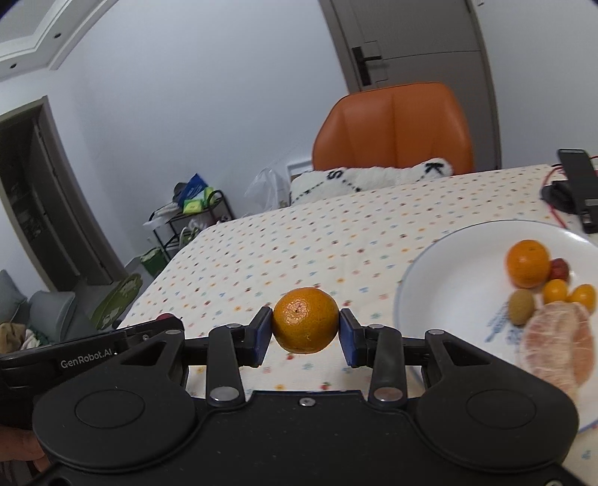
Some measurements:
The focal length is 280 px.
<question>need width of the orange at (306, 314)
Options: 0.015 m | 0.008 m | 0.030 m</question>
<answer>0.030 m</answer>
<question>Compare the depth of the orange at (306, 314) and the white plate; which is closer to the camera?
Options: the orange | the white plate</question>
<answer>the orange</answer>
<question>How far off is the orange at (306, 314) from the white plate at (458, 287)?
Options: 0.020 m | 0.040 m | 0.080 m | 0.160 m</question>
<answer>0.160 m</answer>
